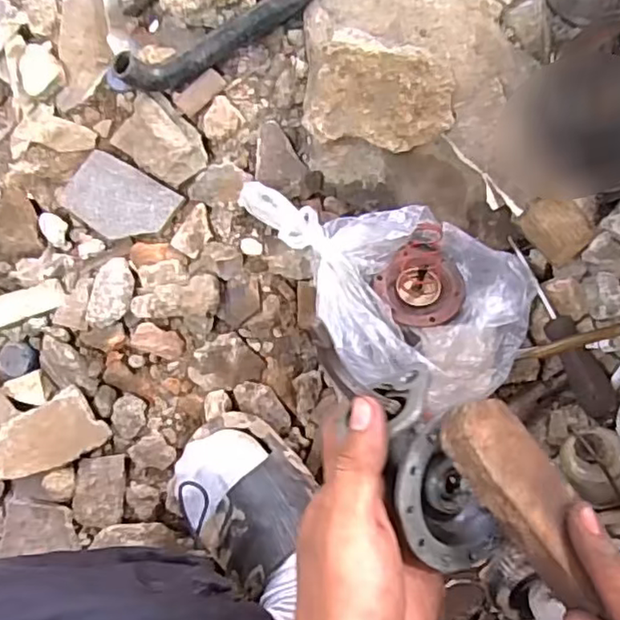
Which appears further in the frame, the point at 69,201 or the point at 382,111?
the point at 69,201

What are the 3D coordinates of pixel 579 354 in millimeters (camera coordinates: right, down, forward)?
(223, 37, 506)

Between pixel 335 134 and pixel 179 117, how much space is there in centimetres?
15.1

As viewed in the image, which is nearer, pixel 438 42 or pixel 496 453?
pixel 496 453

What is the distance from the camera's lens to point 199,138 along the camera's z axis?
0.587 meters

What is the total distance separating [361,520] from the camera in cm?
25.2

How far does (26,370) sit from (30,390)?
0.019 meters

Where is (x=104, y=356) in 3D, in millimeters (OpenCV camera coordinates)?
(-192, 44, 590)

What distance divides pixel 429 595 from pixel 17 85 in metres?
0.579

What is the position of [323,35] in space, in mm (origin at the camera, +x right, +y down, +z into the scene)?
(13, -253, 582)

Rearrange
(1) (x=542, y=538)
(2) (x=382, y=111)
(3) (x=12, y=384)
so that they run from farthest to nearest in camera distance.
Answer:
(3) (x=12, y=384), (2) (x=382, y=111), (1) (x=542, y=538)

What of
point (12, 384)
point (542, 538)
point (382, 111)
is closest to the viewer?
point (542, 538)

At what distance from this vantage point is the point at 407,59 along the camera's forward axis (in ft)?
1.718

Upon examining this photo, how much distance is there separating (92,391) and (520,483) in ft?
1.393

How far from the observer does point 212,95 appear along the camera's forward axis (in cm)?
59.1

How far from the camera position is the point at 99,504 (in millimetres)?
566

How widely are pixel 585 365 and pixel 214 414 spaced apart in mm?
318

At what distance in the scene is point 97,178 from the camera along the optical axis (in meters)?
0.598

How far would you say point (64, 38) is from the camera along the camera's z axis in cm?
61.7

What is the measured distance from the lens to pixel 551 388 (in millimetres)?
534

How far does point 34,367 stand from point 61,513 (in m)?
0.136

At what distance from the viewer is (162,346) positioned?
568 mm

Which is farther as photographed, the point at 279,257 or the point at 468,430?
the point at 279,257
